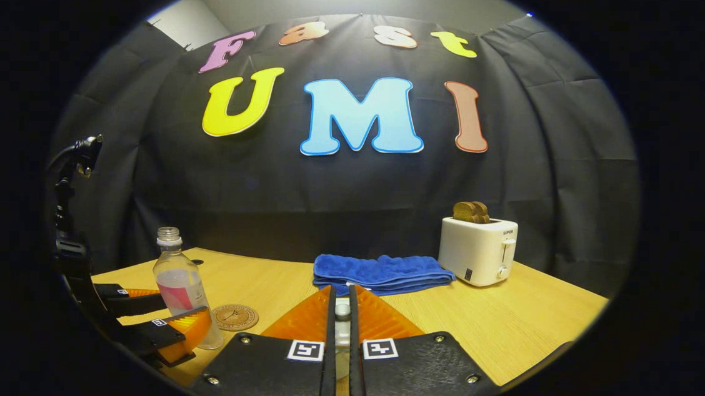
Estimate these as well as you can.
depth reading for the round brown coaster at x=235, y=316: 10 in
the point at x=223, y=306 camera distance: 10 in
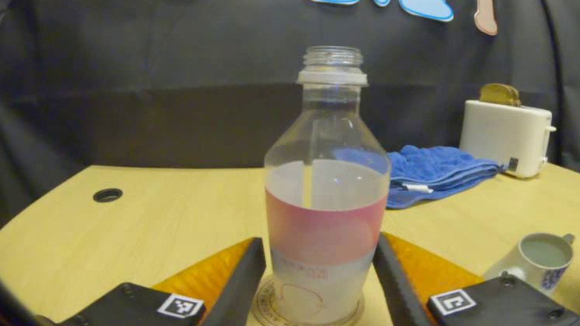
depth reading for the point at x=424, y=182: 14 in
the point at x=201, y=297 camera distance: 3 in
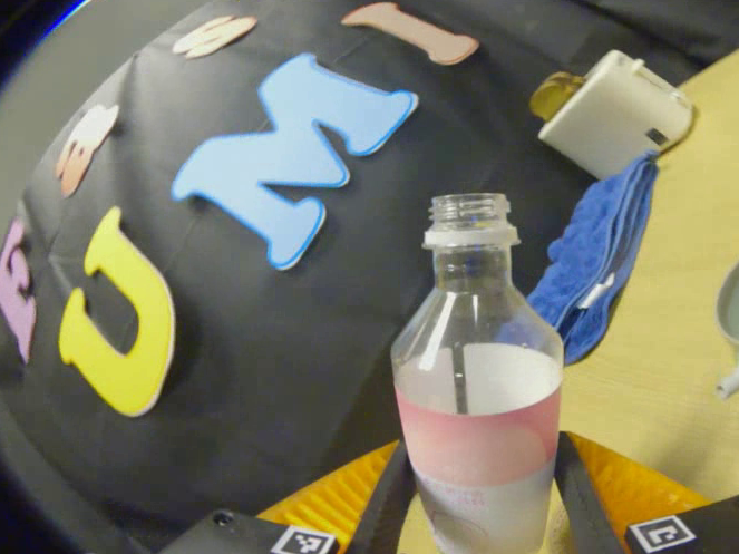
depth reading for the point at x=632, y=373: 9 in
the point at x=512, y=464 camera distance: 4 in
